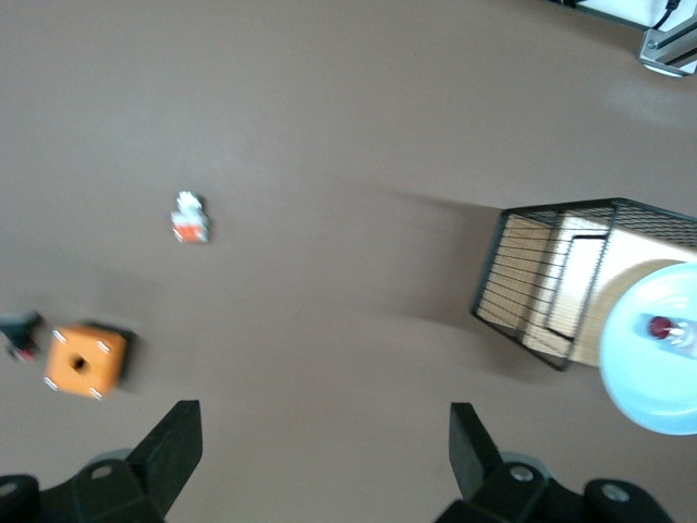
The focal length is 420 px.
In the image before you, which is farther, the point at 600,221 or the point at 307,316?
the point at 307,316

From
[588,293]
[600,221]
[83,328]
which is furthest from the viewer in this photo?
[83,328]

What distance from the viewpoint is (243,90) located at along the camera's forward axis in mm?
573

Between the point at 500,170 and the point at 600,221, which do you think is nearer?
the point at 600,221

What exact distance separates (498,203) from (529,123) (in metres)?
0.12

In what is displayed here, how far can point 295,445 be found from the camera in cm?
62.2

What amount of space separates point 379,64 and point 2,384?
0.70m

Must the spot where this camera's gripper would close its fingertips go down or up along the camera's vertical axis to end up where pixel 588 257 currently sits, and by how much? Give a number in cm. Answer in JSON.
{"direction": "up", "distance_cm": 7.1}

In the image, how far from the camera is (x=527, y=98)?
582mm

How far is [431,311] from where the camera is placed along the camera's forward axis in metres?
0.61

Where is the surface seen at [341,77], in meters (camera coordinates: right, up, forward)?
(-0.014, 0.257, 0.575)

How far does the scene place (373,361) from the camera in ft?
2.01

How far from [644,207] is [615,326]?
0.16 metres

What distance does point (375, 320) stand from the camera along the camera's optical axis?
1.994 feet

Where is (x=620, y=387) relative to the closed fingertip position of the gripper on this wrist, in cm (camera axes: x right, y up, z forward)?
(29.9, -6.8, 28.6)

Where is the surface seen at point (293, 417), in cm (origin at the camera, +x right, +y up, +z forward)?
(-8.6, -22.3, 61.8)

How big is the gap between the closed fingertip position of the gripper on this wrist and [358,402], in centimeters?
47.5

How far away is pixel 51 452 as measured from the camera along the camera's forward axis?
2.019 ft

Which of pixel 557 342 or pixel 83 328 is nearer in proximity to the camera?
pixel 557 342

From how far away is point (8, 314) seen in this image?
1.951 feet

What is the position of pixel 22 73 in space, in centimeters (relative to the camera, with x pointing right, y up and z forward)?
(-44.4, 25.9, 56.5)

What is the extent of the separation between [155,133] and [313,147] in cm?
21.8

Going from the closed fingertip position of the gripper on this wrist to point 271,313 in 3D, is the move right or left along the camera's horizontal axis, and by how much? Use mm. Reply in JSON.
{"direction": "left", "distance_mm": 104}

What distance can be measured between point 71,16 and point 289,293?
0.47m

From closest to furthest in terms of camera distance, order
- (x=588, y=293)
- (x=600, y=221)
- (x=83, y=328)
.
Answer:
(x=588, y=293), (x=600, y=221), (x=83, y=328)

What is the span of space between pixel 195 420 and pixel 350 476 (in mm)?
550

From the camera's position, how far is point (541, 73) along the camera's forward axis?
58.0 cm
